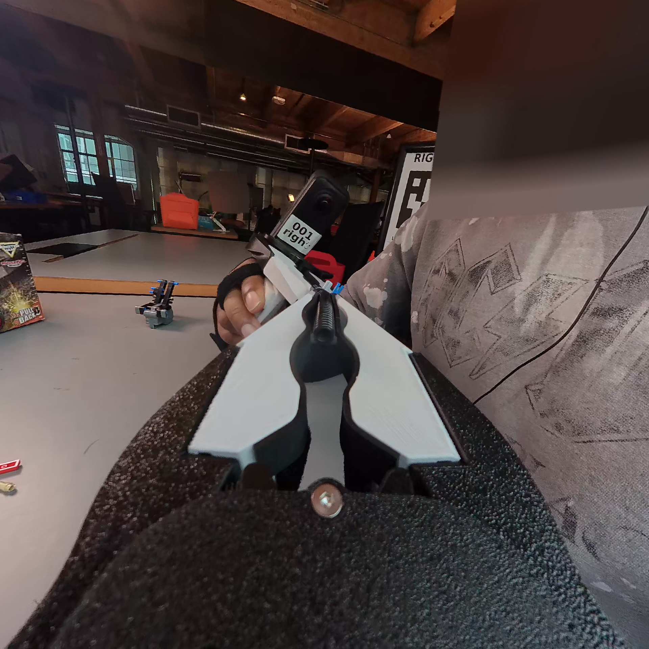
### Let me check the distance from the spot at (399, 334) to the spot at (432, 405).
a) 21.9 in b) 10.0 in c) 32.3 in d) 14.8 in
d

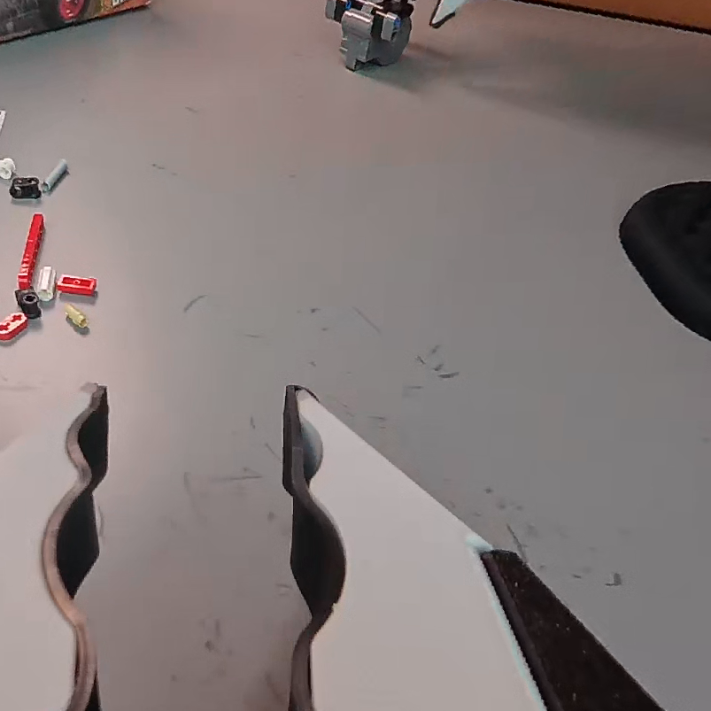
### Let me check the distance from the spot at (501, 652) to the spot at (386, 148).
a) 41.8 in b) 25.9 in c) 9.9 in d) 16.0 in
d

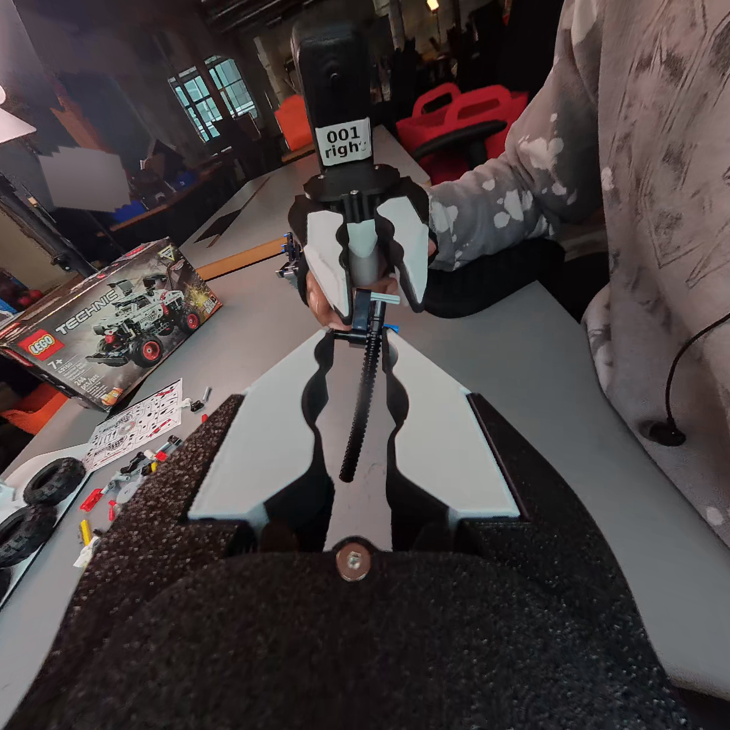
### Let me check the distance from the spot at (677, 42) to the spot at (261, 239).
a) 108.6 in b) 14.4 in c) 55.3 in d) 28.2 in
d

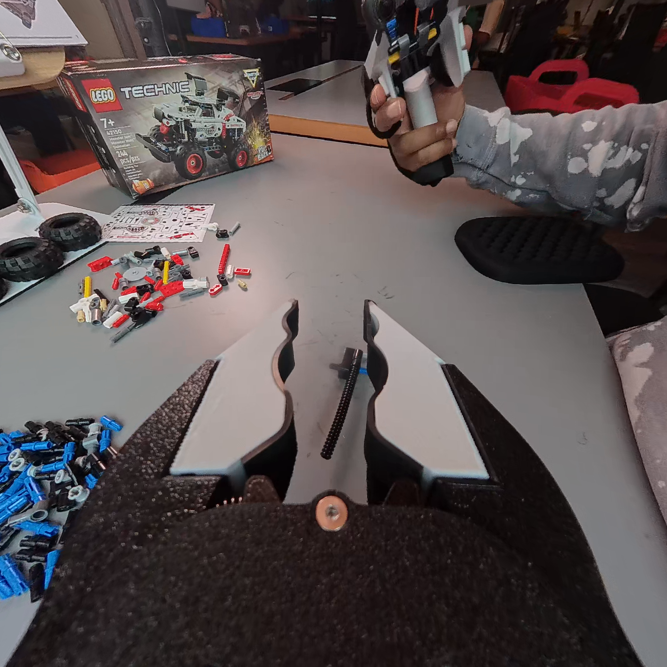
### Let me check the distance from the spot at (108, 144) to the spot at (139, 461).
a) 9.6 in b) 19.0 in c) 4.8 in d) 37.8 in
b

